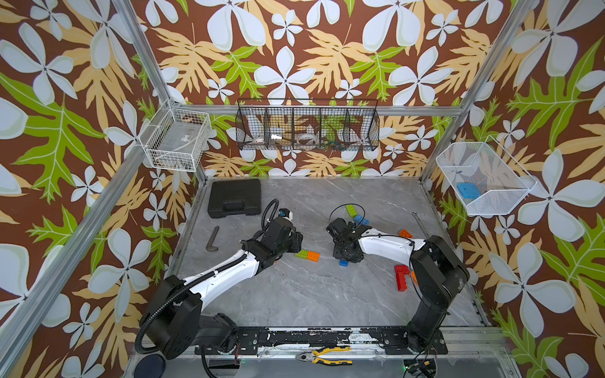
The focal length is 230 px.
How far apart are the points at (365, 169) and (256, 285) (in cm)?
79.5
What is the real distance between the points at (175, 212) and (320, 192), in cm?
67.8
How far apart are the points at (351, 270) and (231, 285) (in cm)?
53.4
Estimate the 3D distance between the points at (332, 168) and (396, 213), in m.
0.393
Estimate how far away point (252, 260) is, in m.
0.576
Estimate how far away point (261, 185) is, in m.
1.172
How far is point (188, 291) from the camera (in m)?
0.445
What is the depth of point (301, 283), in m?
0.885
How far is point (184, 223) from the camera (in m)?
1.101
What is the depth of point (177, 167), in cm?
81.7
